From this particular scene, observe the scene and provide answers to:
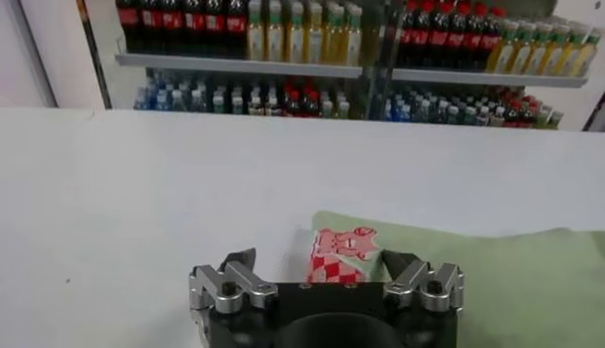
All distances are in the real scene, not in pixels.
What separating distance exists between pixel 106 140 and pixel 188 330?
322 mm

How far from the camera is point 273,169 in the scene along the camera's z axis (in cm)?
39.8

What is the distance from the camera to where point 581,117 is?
1.97m

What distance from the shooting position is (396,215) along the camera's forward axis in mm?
339

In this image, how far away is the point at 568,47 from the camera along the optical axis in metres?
1.23

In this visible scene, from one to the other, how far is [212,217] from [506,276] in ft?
0.91

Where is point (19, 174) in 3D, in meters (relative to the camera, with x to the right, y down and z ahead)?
(-0.316, -0.005, 0.345)

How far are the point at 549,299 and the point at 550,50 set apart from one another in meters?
1.39

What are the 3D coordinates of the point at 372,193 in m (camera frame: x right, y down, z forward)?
(0.083, 0.017, 0.370)

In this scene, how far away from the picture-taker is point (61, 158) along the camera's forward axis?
0.38 meters

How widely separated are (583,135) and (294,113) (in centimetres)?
89.5

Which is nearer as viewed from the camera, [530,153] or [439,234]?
[439,234]

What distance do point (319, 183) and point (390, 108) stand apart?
1.10 metres

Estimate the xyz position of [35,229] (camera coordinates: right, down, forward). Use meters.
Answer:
(-0.242, 0.045, 0.280)

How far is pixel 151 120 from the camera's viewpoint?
0.48 meters

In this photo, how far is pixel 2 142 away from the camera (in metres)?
0.40

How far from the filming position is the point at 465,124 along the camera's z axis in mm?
1360

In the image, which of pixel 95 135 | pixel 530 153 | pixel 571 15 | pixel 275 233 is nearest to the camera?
pixel 275 233

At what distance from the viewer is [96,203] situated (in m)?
0.32

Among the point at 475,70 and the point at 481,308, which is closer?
the point at 481,308

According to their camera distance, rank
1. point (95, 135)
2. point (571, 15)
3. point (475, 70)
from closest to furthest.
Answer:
point (95, 135)
point (475, 70)
point (571, 15)

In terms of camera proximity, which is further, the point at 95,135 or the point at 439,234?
the point at 95,135

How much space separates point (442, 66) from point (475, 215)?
1.08 metres
